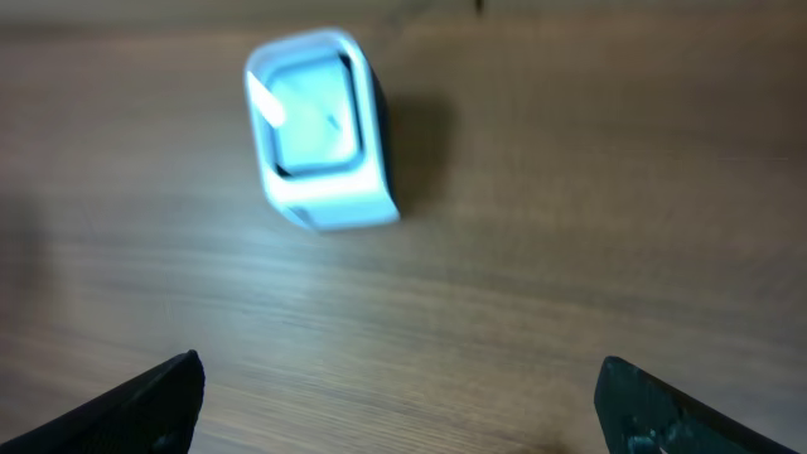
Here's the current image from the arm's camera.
offset from gripper axis to the white rounded-square barcode scanner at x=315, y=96: Left: 0.058 m, then up: 0.036 m
fingers to the white rounded-square barcode scanner forward along the tool axis: 0.217 m
